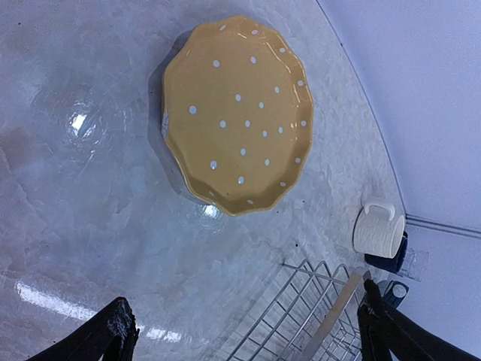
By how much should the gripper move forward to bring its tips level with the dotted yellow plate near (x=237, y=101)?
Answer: 19.4 cm
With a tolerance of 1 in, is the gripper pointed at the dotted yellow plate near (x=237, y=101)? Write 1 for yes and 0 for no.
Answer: 0
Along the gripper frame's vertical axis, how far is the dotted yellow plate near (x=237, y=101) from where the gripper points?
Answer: up: 4.7 cm
